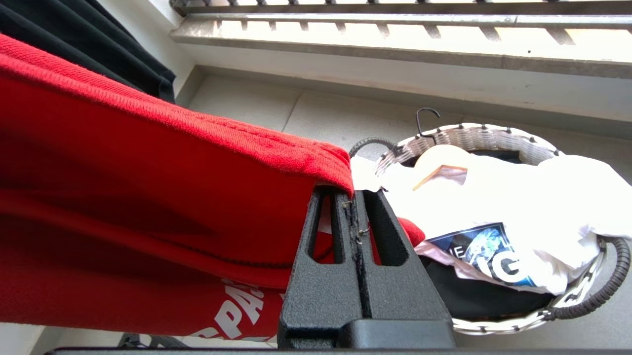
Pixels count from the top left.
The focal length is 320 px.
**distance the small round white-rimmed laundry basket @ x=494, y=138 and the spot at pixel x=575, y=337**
~18.9 inches

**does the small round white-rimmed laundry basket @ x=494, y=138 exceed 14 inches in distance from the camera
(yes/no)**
yes

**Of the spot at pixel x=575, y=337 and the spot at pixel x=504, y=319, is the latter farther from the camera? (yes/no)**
no

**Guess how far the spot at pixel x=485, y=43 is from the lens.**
~27.5 inches

